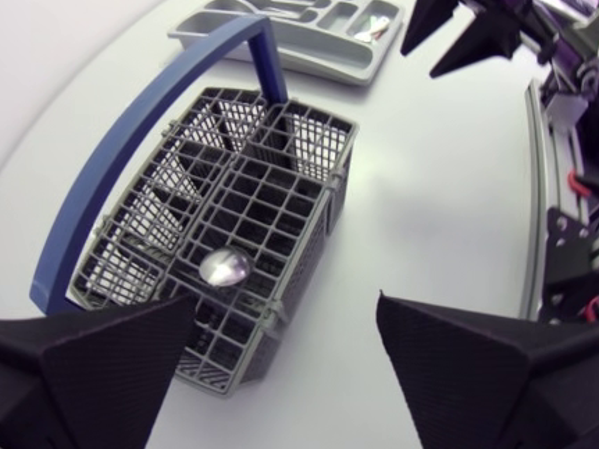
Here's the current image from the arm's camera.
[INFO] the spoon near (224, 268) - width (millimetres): 23
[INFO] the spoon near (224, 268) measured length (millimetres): 33
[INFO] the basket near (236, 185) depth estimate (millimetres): 235
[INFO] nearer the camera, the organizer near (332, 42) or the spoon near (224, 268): spoon
